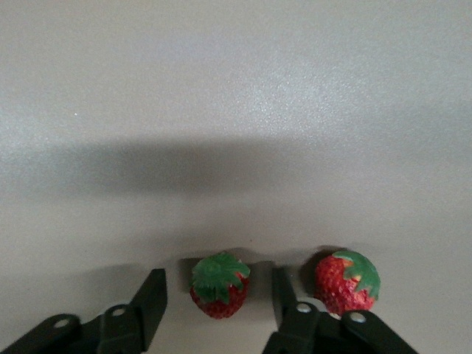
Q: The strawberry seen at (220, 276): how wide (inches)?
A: ~1.1 inches.
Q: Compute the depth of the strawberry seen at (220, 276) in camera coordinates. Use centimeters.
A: ~14.0 centimeters.
